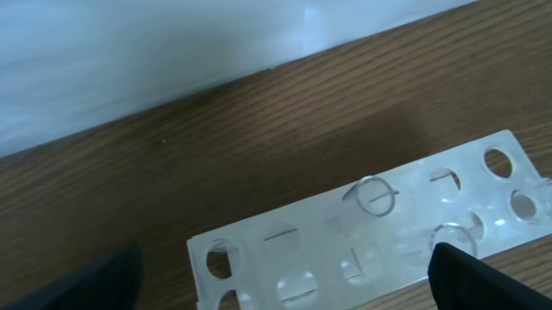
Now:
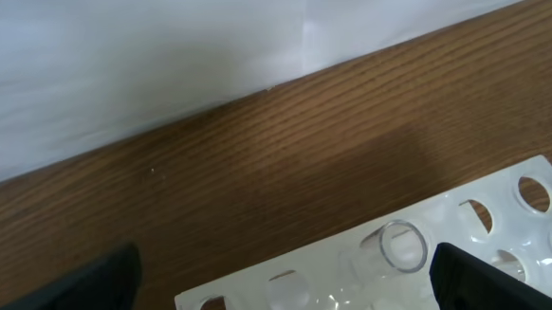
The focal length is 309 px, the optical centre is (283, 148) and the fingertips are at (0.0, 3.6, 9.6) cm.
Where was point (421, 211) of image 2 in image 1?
[397, 175]
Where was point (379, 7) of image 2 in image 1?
out of view
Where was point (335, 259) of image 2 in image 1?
[322, 213]
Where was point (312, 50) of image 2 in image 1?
[312, 33]
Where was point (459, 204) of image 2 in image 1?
[438, 174]
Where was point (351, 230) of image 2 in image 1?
[336, 189]
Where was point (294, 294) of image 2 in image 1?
[288, 245]
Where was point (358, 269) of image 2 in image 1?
[341, 219]
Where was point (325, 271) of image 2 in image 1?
[316, 224]
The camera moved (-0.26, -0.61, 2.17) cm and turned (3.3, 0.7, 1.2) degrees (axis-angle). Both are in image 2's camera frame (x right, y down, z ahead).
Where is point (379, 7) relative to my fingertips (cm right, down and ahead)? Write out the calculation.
Match in image 1: out of view, so can't triangulate
Estimated depth ≈ 24.1 cm
Right of the camera ≈ 7.6 cm
Down from the camera ≈ -11.2 cm
Offset = (right, down, depth) - fingertips = (7.6, -11.2, 24.1) - (0.0, 3.6, 9.6) = (7.6, -14.8, 14.5) cm
If I closed now, would that point be between the fingertips? no
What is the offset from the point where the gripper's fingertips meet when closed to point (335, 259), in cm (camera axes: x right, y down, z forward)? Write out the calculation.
Match in image 1: (322, 213)
Lens distortion: small
With the camera's turn undone = (322, 213) rotated by (-3.3, -0.7, -1.2) degrees = (320, 231)
Parallax in y = 231 - 259 = -28 px
Pixels from centre = 231 - 148 = 83 px
Depth = (focal length * move down - pixels from centre * move ahead) / parallax = (309 * (-0.61) - 83 * 2.17) / (-28) = (-188.49 - 180.11) / (-28) = -368.6 / (-28) = 13.2 cm
Right of the camera = (x - centre x) * depth / focal length = (335 - 283) * 13.2 / 309 = 2.2 cm
Down from the camera = (y - centre y) * depth / focal length = (259 - 148) * 13.2 / 309 = 4.7 cm
Offset = (right, down, depth) - fingertips = (2.2, 4.7, 13.2) - (0.0, 3.6, 9.6) = (2.2, 1.1, 3.6) cm
If I closed now, would that point be between the fingertips? no
